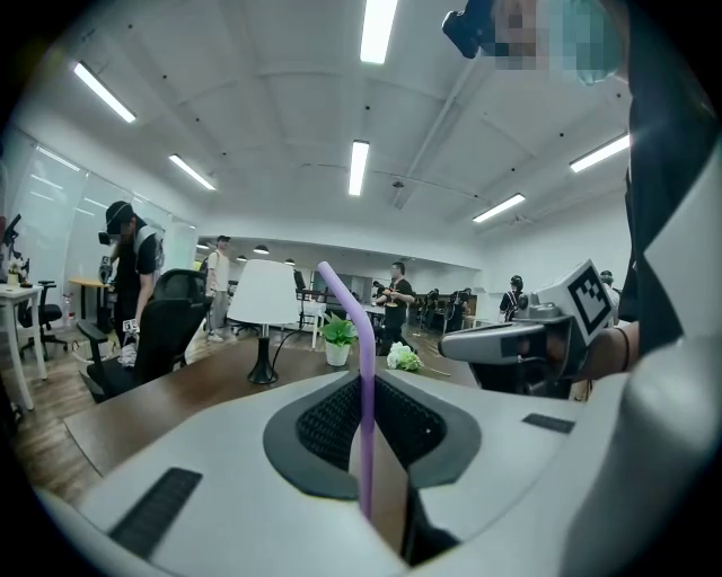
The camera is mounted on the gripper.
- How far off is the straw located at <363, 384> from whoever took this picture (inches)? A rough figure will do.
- 4 inches
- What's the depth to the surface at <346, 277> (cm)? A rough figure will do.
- 505 centimeters
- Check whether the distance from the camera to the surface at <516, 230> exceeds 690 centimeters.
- no
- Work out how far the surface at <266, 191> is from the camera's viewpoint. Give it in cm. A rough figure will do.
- 372 centimeters
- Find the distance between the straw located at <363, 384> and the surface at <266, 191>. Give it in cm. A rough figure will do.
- 509 centimeters
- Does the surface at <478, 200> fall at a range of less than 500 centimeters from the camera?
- yes
